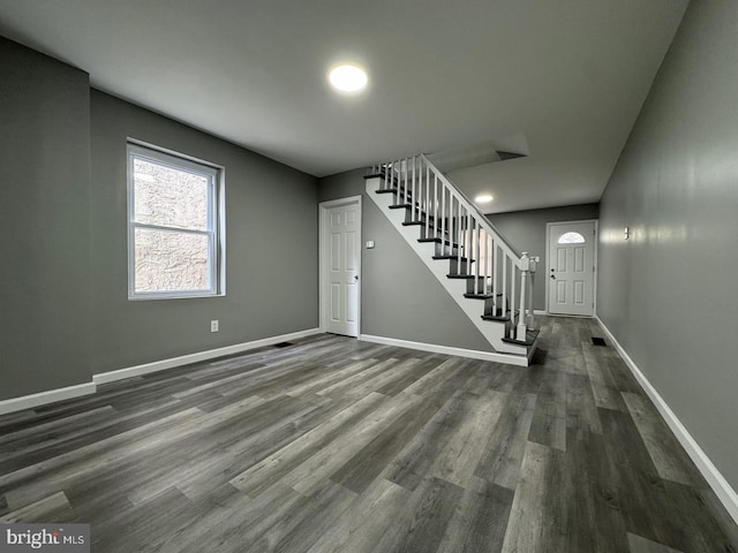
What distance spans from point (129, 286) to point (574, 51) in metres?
3.97

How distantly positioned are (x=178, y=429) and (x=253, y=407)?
447 millimetres

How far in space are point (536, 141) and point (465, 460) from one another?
11.0 ft

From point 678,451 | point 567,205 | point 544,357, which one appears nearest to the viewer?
point 678,451

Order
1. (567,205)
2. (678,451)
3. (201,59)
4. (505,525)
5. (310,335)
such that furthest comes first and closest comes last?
(567,205) > (310,335) > (201,59) > (678,451) > (505,525)

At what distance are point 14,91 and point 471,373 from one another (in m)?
4.08

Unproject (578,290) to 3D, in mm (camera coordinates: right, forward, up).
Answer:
(4443, 6301, -306)

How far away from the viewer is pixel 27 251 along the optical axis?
6.71ft

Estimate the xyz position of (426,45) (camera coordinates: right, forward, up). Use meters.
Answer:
(0.38, 1.97, 1.54)

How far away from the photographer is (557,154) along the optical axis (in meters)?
3.71

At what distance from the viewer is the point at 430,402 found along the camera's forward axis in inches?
85.2

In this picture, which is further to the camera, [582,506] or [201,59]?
[201,59]

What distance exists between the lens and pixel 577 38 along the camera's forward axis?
6.21 ft

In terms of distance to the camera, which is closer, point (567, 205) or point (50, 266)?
point (50, 266)

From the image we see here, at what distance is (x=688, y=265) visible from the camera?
158cm

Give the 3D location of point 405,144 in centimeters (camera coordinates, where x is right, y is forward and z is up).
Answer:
(43, 350, 156)

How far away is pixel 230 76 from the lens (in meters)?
2.28

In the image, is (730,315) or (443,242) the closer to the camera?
(730,315)

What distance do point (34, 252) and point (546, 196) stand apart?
6.91m

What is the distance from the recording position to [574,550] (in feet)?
3.26

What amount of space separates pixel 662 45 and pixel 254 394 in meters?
3.73

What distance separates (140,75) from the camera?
7.47ft

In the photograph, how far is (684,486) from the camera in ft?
4.28
